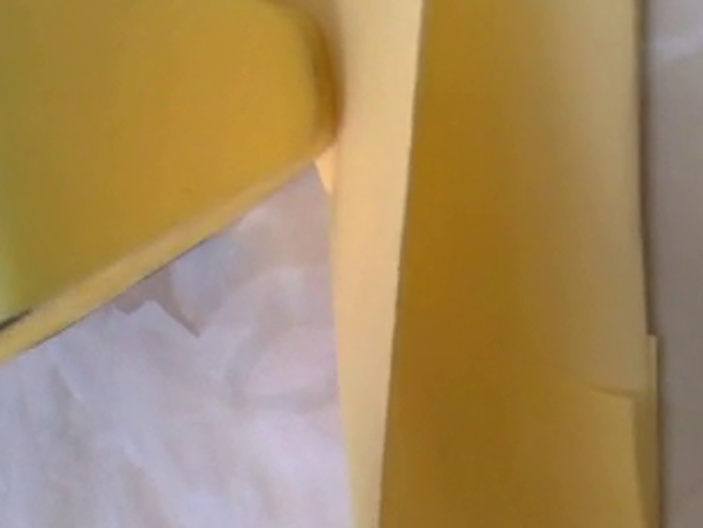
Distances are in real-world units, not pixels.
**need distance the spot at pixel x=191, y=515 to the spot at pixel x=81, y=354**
around 2 inches

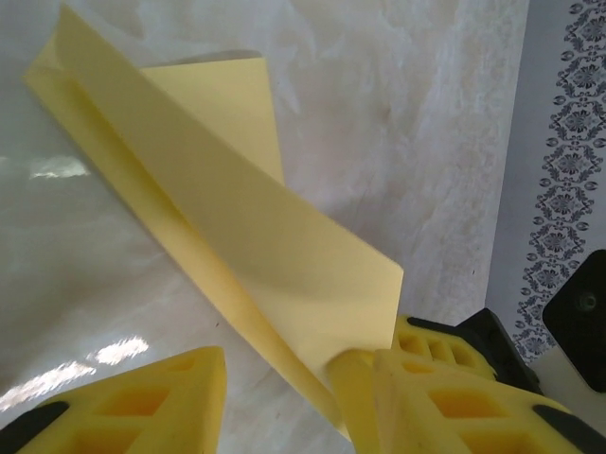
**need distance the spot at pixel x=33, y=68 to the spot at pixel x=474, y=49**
around 14 inches

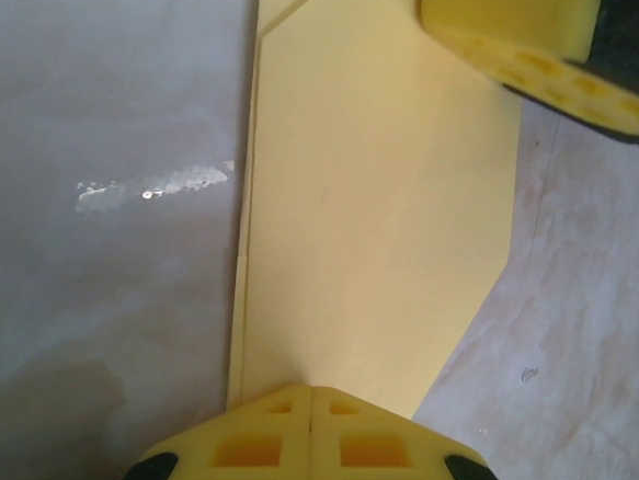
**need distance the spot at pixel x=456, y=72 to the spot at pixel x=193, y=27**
around 3 inches

